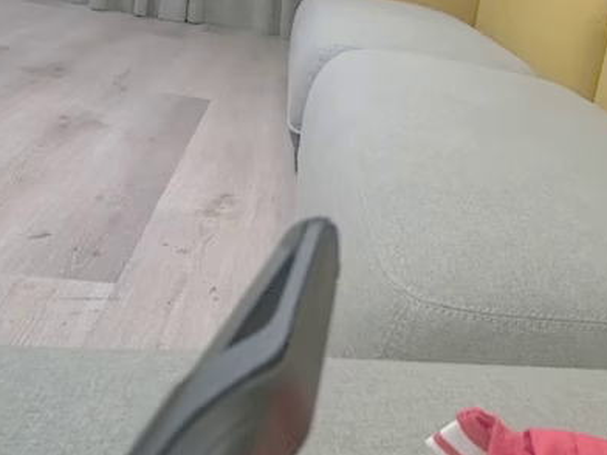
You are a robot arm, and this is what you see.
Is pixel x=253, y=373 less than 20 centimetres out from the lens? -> Yep
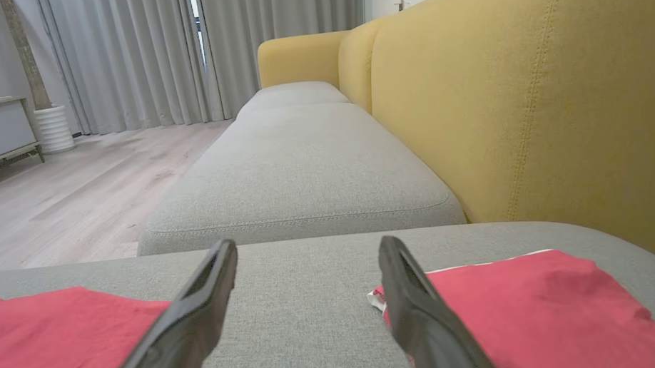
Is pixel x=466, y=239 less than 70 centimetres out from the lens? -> Yep
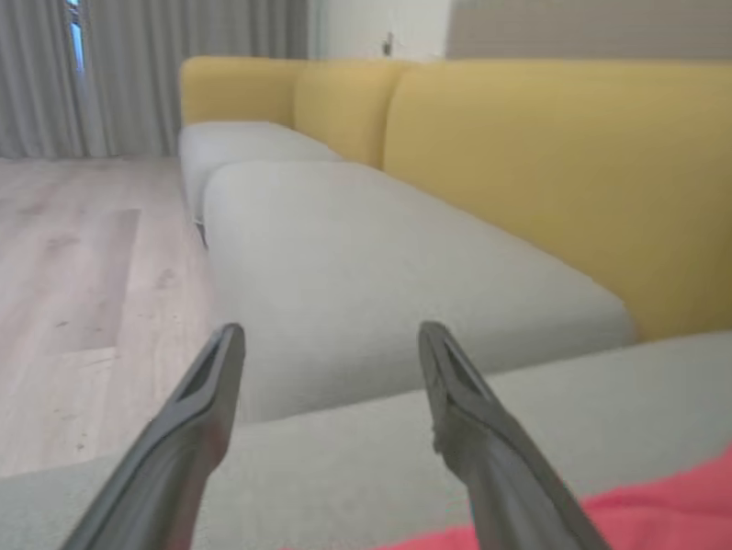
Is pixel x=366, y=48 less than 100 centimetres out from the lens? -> Nope
